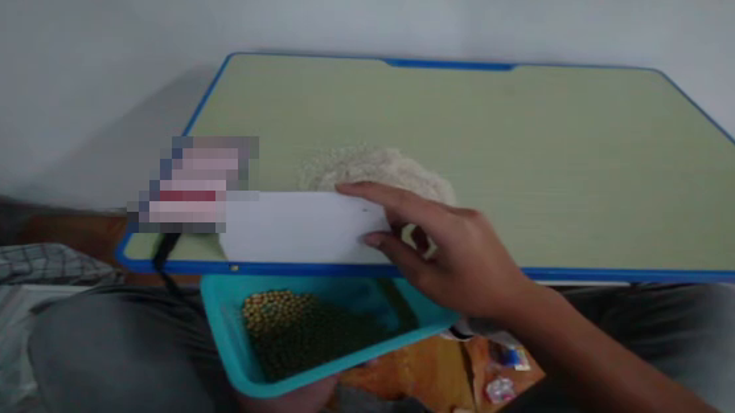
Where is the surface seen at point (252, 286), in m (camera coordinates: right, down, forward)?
(-0.120, 0.110, 0.443)

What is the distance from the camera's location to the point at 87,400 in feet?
1.28

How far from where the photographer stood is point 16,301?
2.861 feet

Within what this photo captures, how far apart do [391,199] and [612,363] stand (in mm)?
195

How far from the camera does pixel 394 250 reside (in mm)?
290

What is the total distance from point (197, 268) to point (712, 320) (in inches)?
20.47

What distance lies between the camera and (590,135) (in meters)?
0.62

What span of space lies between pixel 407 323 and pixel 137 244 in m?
0.27

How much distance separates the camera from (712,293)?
0.47 m

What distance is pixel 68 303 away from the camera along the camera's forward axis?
47.2 cm

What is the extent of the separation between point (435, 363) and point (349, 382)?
0.623 feet

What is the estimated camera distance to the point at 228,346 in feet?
1.03

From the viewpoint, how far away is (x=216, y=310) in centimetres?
33.1

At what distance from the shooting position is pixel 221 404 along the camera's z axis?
1.303 ft

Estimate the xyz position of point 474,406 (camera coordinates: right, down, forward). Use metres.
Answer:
(0.216, 0.537, 0.867)

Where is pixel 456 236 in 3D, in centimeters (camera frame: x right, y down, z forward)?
(5.4, 2.4, 25.2)
